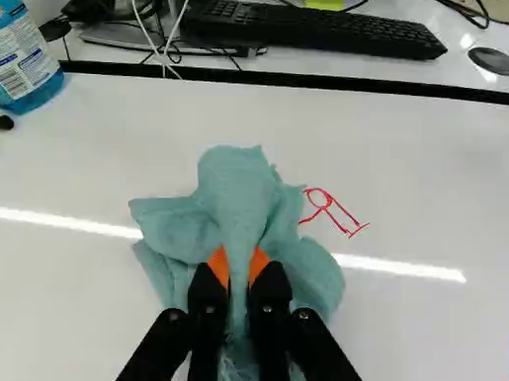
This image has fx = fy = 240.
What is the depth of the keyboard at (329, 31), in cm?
39.8
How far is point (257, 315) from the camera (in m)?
0.120
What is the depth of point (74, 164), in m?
0.285
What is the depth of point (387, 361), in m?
0.185
